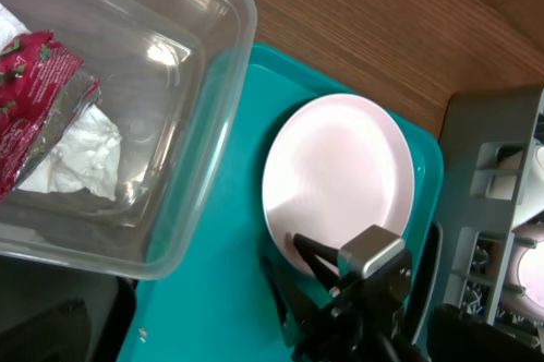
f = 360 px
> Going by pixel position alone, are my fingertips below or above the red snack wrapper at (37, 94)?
The fingertips appear below the red snack wrapper at (37, 94) in the frame.
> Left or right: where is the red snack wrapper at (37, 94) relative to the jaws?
Left!
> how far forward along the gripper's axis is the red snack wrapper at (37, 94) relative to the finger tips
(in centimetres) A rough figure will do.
14 cm more.
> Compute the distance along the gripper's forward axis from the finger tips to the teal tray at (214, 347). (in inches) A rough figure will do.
Around 6 in to go.
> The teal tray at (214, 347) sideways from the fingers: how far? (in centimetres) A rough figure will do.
Best guess: 4 cm left.
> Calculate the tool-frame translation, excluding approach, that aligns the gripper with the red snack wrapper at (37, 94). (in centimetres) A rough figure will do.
Go 13 cm left and 3 cm up.
